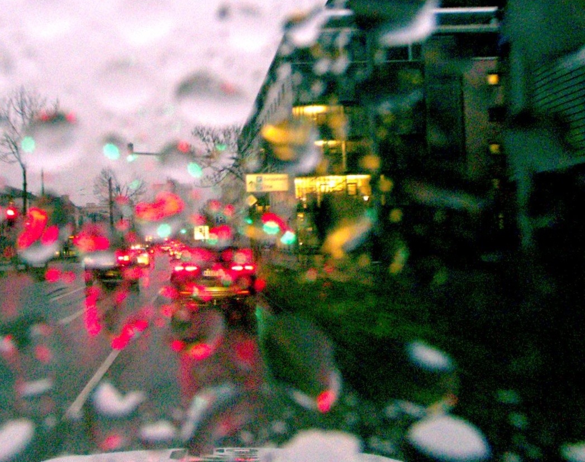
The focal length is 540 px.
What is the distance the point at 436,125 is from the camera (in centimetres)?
4962

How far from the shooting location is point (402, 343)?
684 cm

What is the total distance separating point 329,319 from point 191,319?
2958mm

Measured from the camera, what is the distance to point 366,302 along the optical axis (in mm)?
10796

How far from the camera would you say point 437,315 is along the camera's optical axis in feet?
30.3

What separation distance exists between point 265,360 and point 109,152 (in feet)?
54.4

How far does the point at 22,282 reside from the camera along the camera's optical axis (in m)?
20.6

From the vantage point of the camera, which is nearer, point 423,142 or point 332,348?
point 332,348

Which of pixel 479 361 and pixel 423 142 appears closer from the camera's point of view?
pixel 479 361

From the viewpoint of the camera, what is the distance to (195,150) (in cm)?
2904

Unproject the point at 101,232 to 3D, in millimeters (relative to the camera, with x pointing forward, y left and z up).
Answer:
(19244, 7131, -81)

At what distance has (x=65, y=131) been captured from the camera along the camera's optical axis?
88.1 ft

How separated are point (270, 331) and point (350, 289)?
3.44m

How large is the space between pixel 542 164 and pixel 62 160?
2182 cm

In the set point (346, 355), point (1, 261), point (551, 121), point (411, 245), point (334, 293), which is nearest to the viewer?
point (346, 355)

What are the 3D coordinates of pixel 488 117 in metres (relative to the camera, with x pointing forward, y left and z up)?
(57.38, -18.65, 10.98)

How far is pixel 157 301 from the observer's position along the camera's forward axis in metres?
10.5

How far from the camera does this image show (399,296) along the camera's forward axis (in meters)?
12.1

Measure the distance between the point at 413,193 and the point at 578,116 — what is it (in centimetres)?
3455

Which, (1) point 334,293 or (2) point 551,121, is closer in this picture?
(1) point 334,293

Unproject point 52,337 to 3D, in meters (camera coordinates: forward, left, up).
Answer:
(8.36, 3.95, -1.74)

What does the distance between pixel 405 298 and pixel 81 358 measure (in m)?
6.88

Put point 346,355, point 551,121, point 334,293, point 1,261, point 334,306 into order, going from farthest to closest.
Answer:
point 1,261 > point 551,121 > point 334,293 > point 334,306 > point 346,355
